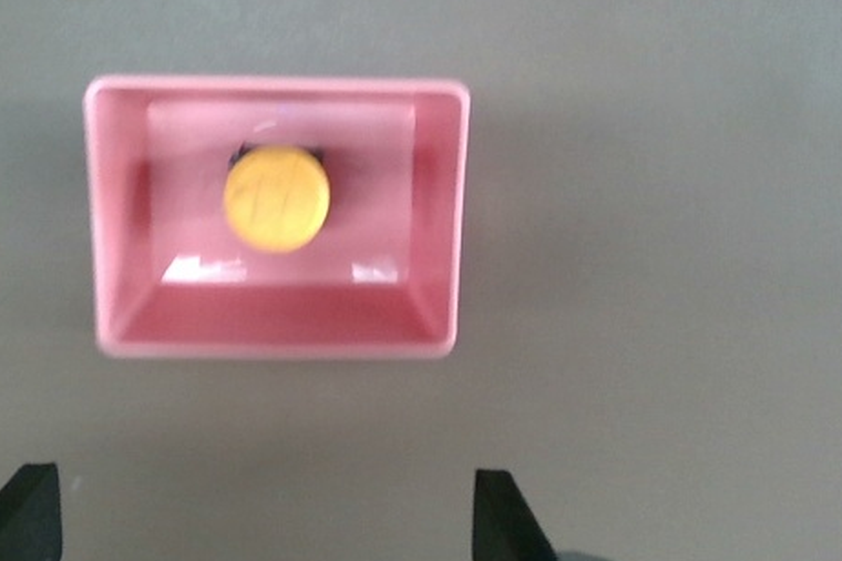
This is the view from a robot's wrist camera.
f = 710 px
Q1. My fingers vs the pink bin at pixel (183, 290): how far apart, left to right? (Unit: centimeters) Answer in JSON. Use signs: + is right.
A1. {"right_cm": -5.5}

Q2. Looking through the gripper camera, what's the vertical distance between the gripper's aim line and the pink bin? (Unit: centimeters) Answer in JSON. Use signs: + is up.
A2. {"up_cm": 0.8}

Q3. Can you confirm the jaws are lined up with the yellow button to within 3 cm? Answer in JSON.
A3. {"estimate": false}

